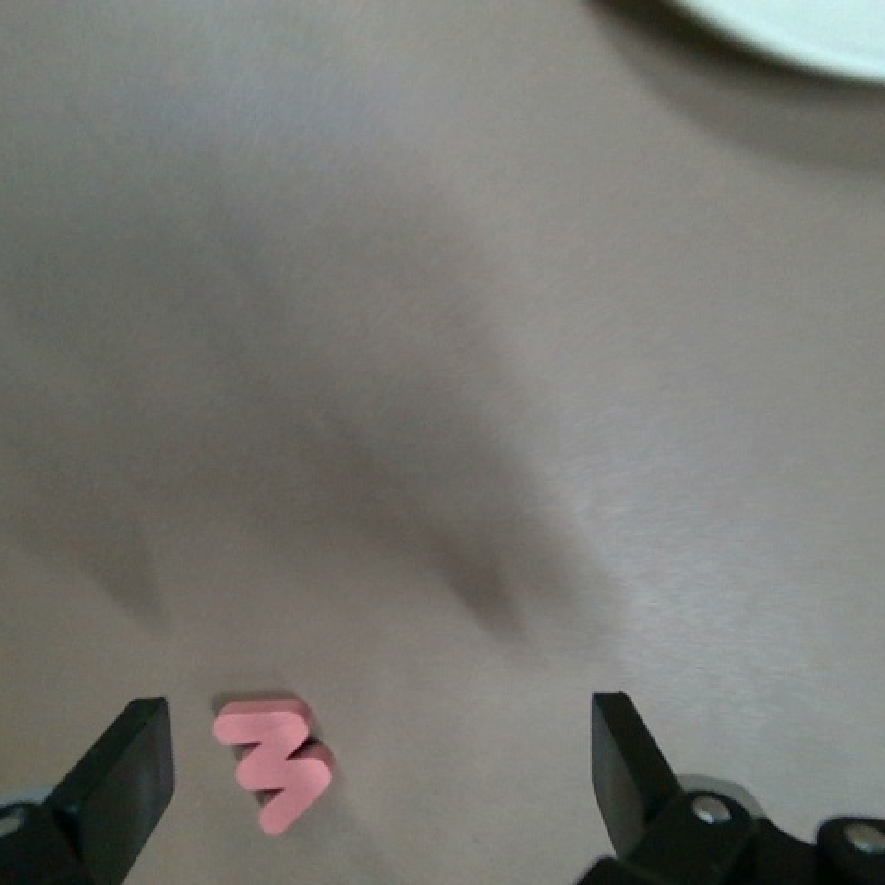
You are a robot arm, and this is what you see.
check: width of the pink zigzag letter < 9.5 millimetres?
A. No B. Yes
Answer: A
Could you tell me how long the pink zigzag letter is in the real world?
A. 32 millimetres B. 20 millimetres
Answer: A
